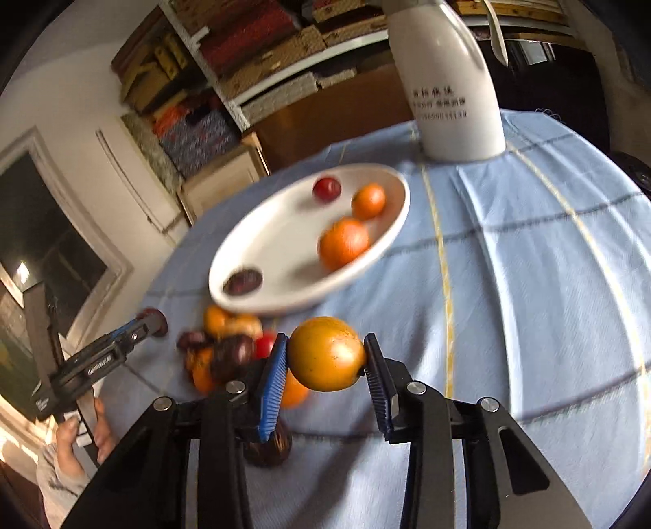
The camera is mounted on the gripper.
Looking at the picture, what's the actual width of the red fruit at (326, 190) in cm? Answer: 3.7
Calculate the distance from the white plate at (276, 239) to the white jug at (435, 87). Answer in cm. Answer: 30.2
